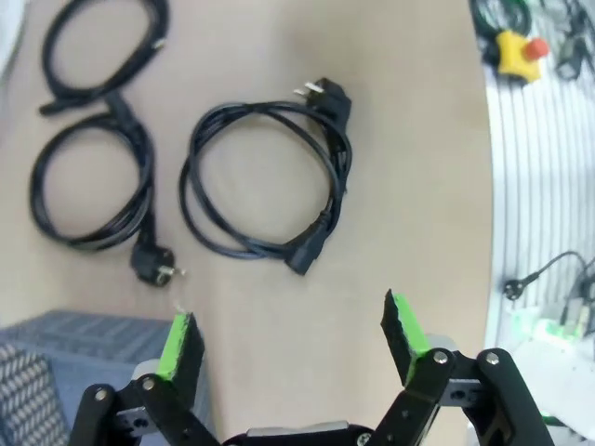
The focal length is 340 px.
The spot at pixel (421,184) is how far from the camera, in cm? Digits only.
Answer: 32.8
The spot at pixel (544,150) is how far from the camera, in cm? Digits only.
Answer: 49.1
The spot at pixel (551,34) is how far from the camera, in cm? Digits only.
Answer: 48.5
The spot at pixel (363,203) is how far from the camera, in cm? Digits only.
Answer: 32.4
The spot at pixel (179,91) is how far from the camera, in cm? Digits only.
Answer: 30.6
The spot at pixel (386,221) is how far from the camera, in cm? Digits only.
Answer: 32.6
